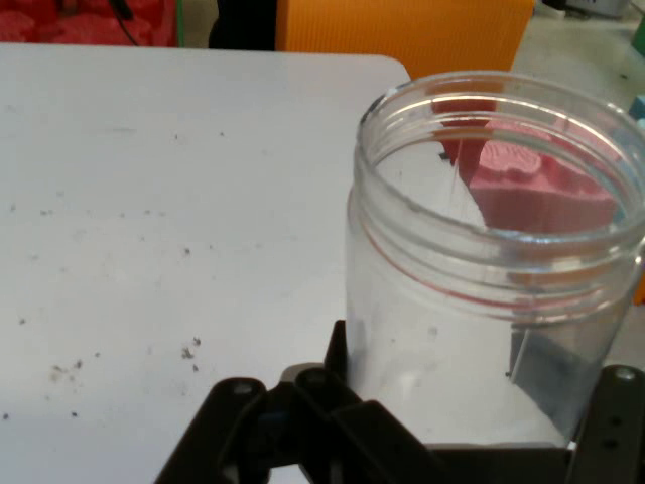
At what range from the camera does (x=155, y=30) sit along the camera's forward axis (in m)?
0.862

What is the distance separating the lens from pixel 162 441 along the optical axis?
1.121ft

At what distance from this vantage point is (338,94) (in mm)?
648

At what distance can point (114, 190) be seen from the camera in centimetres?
49.8

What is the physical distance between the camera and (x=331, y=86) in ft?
2.165

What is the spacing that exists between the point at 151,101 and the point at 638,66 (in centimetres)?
200.6

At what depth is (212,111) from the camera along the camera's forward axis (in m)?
0.601

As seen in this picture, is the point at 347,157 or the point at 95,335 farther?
the point at 347,157

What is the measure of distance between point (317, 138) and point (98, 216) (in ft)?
0.708

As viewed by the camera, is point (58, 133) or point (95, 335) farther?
point (58, 133)

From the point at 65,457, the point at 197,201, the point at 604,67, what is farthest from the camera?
the point at 604,67

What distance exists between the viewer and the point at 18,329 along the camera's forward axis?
38.8 cm

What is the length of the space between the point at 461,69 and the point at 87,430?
652 millimetres

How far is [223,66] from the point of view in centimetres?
67.1

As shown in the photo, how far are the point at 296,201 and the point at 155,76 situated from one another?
9.63 inches

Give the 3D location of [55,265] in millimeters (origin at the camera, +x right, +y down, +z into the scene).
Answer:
(-186, 16, 431)

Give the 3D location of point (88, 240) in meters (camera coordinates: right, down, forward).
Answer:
(-0.172, -0.002, 0.453)
